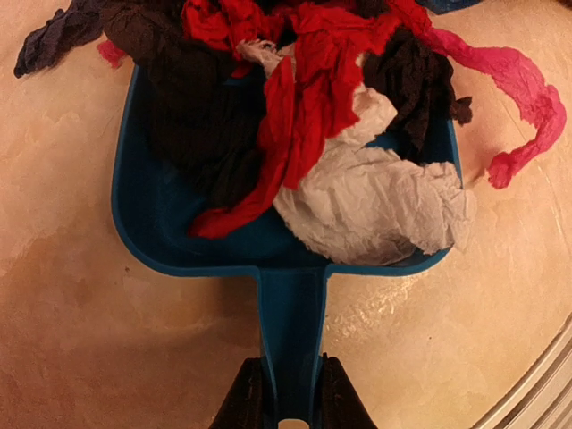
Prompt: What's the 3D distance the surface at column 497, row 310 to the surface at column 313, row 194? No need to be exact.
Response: around 11 centimeters

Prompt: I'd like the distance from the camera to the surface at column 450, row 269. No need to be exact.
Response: around 12 centimeters

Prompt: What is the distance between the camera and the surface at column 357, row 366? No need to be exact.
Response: around 11 centimeters

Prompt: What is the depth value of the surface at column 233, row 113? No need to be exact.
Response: around 10 centimeters

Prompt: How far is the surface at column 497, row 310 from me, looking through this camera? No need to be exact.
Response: around 12 centimeters

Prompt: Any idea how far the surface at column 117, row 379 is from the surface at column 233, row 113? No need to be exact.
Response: around 11 centimeters

